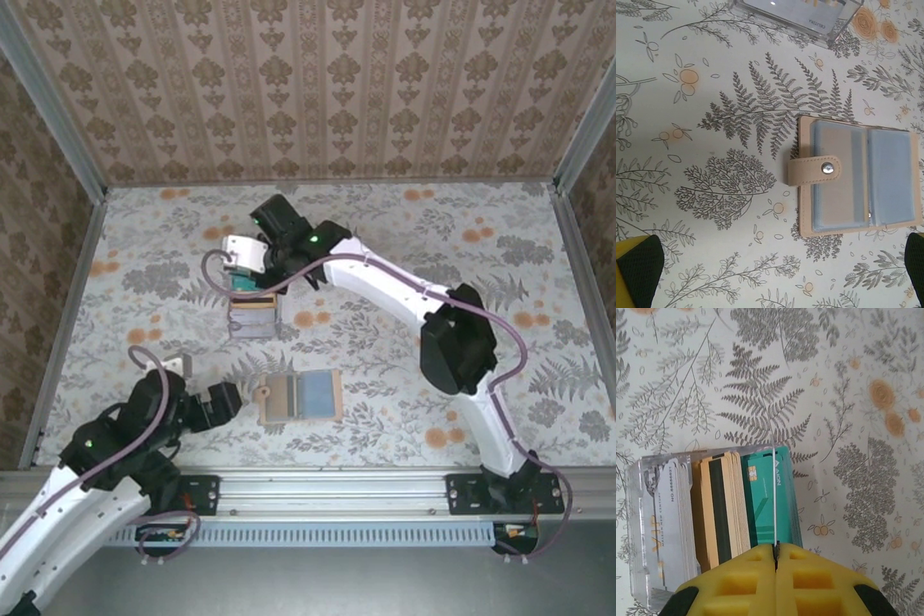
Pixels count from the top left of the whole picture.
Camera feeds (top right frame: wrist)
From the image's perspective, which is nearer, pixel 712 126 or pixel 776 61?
pixel 712 126

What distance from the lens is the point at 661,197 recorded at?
0.167 metres

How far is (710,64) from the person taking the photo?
193 millimetres

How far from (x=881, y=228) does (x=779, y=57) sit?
0.631 ft

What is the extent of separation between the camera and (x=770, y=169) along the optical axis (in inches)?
8.04

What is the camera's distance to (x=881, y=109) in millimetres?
272

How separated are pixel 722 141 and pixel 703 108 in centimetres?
2.9

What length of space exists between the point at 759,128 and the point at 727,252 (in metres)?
0.098

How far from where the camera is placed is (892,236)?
25.6 centimetres

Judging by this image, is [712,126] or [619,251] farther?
[712,126]

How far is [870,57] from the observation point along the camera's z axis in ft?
0.903

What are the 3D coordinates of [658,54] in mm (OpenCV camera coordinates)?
(-78, -70, 177)

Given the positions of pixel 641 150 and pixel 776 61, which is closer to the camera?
pixel 641 150

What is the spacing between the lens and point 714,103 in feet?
0.624

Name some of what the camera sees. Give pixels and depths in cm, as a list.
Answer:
- card holder [860, 183]: 23.2 cm

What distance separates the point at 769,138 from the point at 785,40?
94mm

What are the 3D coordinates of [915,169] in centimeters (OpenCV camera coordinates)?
(16.3, 1.7, 27.2)

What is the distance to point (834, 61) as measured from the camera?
0.249 metres
